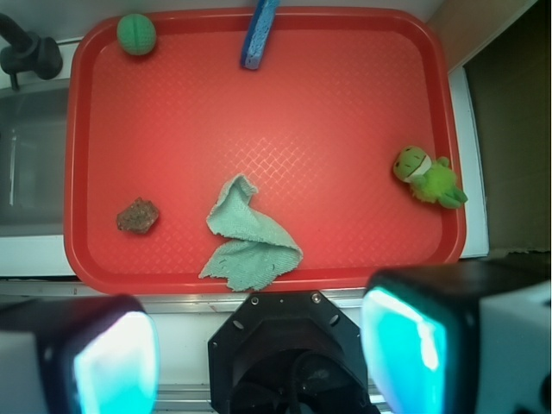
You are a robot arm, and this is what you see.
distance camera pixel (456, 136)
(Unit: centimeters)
28.9
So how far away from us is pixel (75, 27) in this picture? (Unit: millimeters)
300
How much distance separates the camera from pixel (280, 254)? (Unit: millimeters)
281
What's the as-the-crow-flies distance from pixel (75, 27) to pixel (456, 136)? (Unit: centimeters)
44.1
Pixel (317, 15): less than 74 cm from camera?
yes
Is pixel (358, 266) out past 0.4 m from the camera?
no
